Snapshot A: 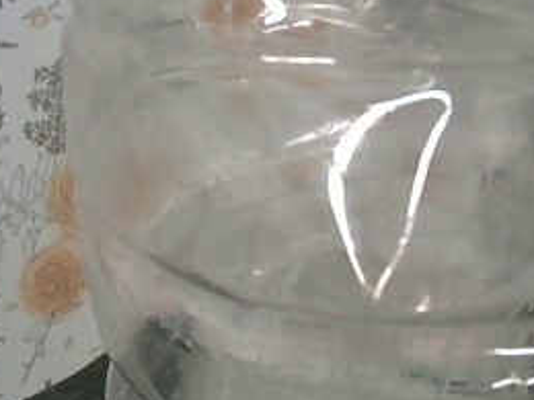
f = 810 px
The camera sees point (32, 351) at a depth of 34.9 centimeters.
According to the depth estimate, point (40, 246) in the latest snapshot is 36.2 centimeters from the camera.
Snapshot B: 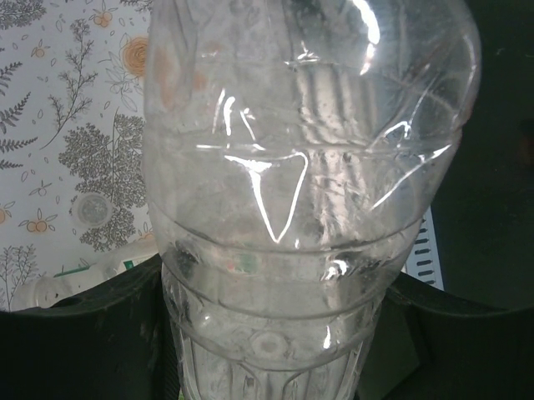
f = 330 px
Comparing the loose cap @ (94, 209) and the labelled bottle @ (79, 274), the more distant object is the loose cap.
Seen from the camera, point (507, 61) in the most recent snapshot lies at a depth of 38.6 centimeters.
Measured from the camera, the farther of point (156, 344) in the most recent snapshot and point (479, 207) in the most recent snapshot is point (479, 207) in the most recent snapshot.
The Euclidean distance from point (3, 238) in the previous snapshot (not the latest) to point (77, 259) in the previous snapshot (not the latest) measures 3.4 centimeters.
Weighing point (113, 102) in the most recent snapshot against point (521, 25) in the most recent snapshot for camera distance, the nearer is point (113, 102) in the most recent snapshot.
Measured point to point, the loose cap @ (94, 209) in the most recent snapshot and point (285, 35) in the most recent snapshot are 24.7 centimeters apart.
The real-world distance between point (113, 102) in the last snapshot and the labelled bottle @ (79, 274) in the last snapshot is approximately 16.3 centimeters.
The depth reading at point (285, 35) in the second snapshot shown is 31.6 centimeters.
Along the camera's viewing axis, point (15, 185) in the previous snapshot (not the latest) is 37.1 centimeters out.
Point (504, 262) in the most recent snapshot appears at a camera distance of 36.7 centimeters.
